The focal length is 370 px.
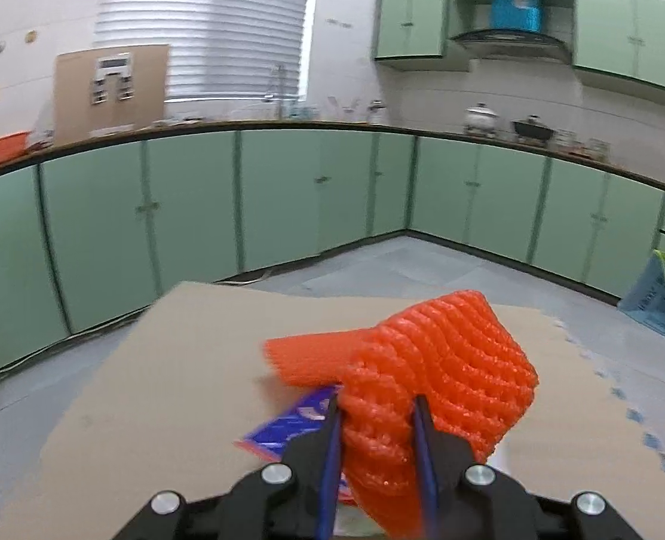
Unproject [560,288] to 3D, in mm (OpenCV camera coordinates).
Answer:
(1334, 75, 1864)

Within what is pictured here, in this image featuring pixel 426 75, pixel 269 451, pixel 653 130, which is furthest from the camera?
pixel 426 75

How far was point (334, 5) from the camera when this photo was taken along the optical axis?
2211 millimetres

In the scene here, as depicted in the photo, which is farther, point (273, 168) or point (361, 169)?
point (361, 169)

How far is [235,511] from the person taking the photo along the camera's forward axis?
2.38 inches

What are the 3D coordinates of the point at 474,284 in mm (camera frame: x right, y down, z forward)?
(765, 65, 1877)

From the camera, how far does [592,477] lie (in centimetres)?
19.9

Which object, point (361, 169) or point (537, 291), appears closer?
point (537, 291)

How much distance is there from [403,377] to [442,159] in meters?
2.47

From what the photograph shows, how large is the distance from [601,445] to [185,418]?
0.37 metres

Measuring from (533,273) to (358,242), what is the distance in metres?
1.14

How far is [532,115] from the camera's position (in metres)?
2.07

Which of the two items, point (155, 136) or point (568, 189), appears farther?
point (568, 189)

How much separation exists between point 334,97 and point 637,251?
225.0cm

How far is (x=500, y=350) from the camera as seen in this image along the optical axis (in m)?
0.14

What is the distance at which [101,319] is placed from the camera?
4.280 ft

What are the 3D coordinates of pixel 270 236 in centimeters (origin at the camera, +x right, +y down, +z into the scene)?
(-31.1, -17.3, 183.3)

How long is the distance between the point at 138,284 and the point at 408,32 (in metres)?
2.49

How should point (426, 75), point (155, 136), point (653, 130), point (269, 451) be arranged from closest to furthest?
point (269, 451)
point (155, 136)
point (653, 130)
point (426, 75)

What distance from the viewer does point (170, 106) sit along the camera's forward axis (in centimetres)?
174.3

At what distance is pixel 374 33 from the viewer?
8.376ft

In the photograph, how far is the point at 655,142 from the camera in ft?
5.33

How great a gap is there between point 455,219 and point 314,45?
1.60 metres
